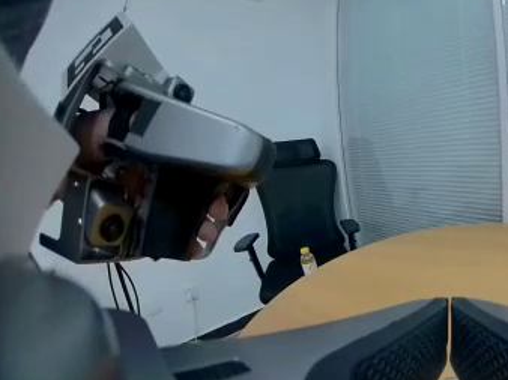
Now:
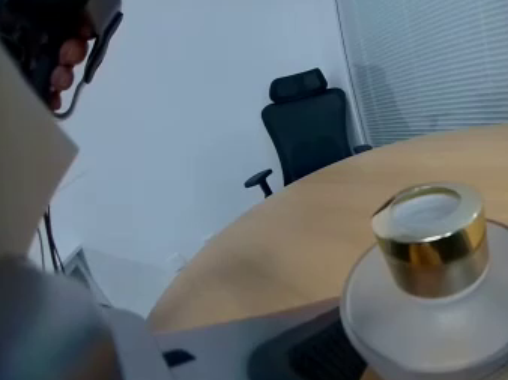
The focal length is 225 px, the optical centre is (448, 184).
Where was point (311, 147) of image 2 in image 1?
[298, 214]
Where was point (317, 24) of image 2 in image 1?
[317, 95]
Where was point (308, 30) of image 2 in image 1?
[307, 100]
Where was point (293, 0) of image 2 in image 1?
[297, 69]
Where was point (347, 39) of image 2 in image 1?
[344, 117]
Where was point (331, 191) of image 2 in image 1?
[342, 300]
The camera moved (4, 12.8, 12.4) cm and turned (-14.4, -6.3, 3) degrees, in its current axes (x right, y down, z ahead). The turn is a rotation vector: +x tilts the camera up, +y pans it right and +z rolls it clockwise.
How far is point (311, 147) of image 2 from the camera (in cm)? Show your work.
In image 1: (298, 214)
Lens distortion: too large to triangulate
Depth ≈ 123.3 cm
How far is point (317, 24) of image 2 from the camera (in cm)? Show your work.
In image 1: (317, 95)
Lens distortion: too large to triangulate
Depth ≈ 120.2 cm
